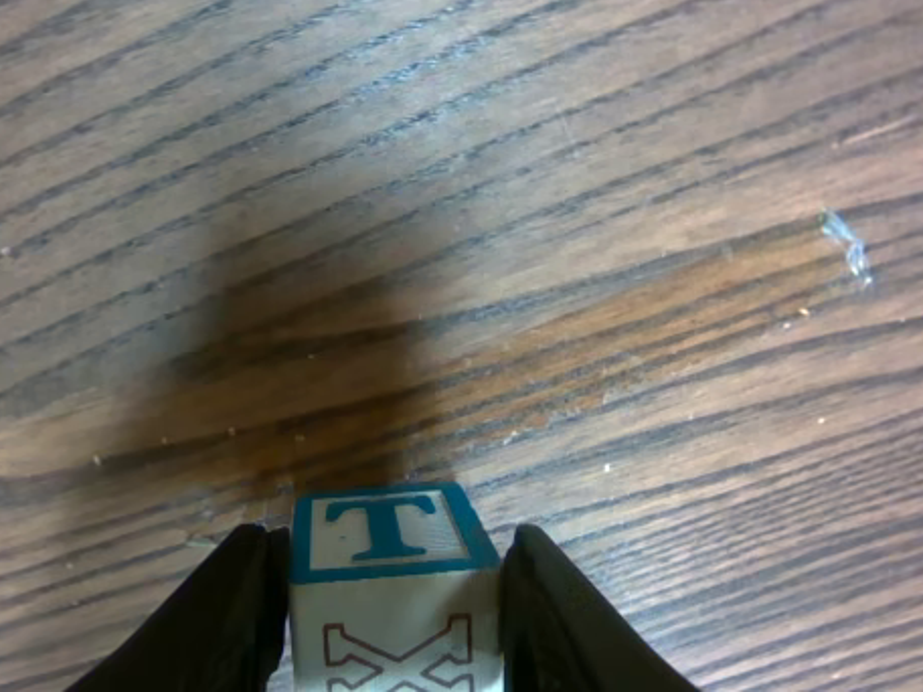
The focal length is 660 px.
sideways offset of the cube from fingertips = 0.004 metres to the right
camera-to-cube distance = 0.092 metres
